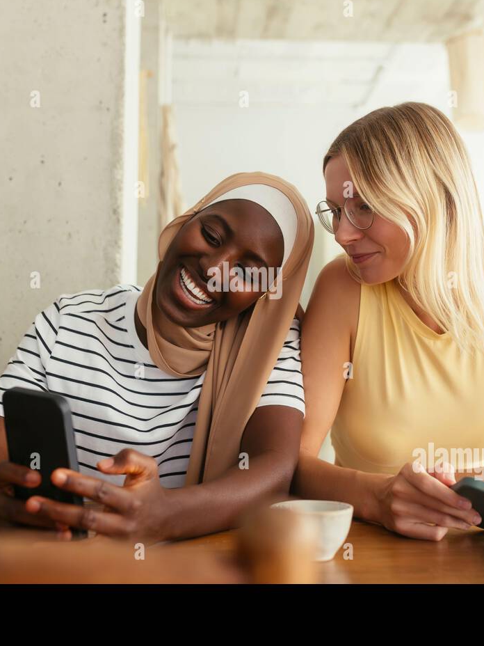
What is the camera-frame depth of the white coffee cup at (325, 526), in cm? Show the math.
Opposite edges: (272, 506), (352, 506)
Actual size across the line of sight ≈ 9.0 cm
Apparent size = 352 - 272 = 80 px
Focal length ≈ 740 px
Depth = focal length × actual size / apparent size = 740 × 9.0 / 80 = 83.2 cm
